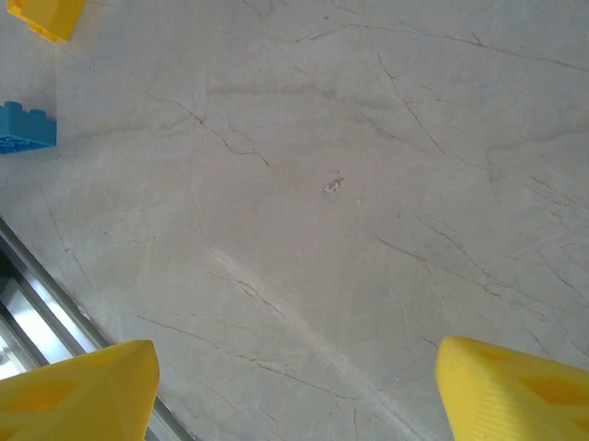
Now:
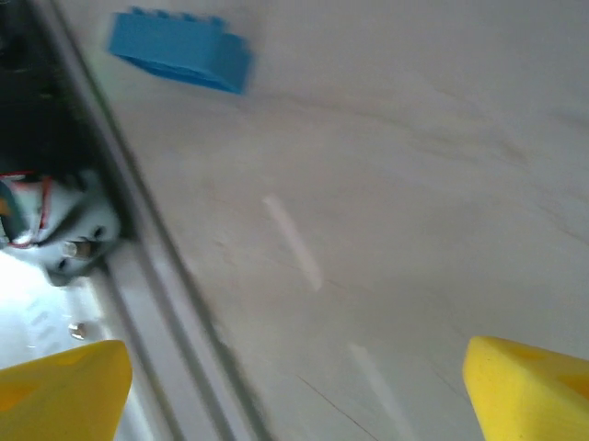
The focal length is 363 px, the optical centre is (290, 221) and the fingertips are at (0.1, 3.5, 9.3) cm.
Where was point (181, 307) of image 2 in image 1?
[54, 305]
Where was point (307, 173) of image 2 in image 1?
[104, 179]
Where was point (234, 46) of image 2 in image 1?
[41, 117]
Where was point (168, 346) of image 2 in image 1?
[52, 339]
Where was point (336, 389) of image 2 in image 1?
[157, 310]
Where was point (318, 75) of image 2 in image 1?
[94, 117]
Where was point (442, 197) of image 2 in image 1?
[174, 161]
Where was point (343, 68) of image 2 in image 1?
[106, 107]
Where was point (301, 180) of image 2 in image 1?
[102, 185]
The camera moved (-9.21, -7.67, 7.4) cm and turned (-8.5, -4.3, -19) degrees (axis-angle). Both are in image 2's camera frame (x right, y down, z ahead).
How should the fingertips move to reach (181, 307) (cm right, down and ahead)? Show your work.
In image 1: (54, 305)
Lens distortion: small
Without the rotation = (54, 305) rotated by (8.5, 4.3, 19) degrees = (87, 176)
Shift in y = 176 - 307 = -131 px
Pixels from centre = 176 - 221 = -45 px
Depth = (focal length * move down - pixels from centre * move ahead) / shift = (363 * (-7.67) - (-45) * 7.4) / (-131) = (-2784.21 - (-333)) / (-131) = -2451.21 / (-131) = 18.7 cm
Right of the camera = (x - centre x) * depth / focal length = (181 - 290) * 18.7 / 363 = -5.6 cm
Down from the camera = (y - centre y) * depth / focal length = (307 - 221) * 18.7 / 363 = 4.4 cm
Offset = (right, down, depth) - fingertips = (-5.6, 4.4, 18.7) - (0.1, 3.5, 9.3) = (-5.7, 0.9, 9.4) cm
If I closed now, would that point be between the fingertips? no
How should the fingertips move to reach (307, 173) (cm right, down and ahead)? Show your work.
In image 1: (104, 179)
Lens distortion: small
Without the rotation = (104, 179) rotated by (8.5, 4.3, 19) degrees = (163, 71)
Shift in x = 163 - 307 = -144 px
Pixels from centre = 163 - 290 = -127 px
Depth = (focal length * move right - pixels from centre * move ahead) / shift = (363 * (-9.21) - (-127) * 7.4) / (-144) = (-3343.23 - (-939.8)) / (-144) = -2403.43 / (-144) = 16.7 cm
Right of the camera = (x - centre x) * depth / focal length = (307 - 290) * 16.7 / 363 = 0.8 cm
Down from the camera = (y - centre y) * depth / focal length = (173 - 221) * 16.7 / 363 = -2.2 cm
Offset = (right, down, depth) - fingertips = (0.8, -2.2, 16.7) - (0.1, 3.5, 9.3) = (0.7, -5.7, 7.4) cm
If I closed now, would that point be between the fingertips? no
